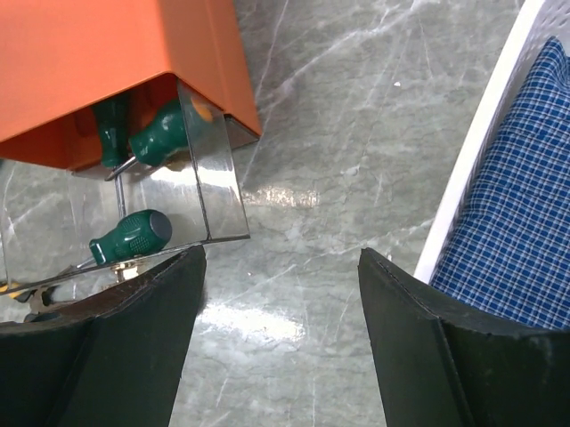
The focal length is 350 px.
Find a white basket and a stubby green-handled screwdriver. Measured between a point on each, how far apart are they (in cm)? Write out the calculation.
White basket: at (543, 20), depth ≈ 21.9 cm
Stubby green-handled screwdriver: at (163, 138), depth ≈ 24.8 cm
Difference across the image ≈ 26.0 cm
Depth difference = 24.8 − 21.9 = 2.9 cm
Total distance = √(difference across the image² + depth difference²) = √(26.0² + 2.9²) = 26.2 cm
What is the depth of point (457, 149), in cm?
28.9
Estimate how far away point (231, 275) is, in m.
0.34
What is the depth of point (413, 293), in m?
0.09
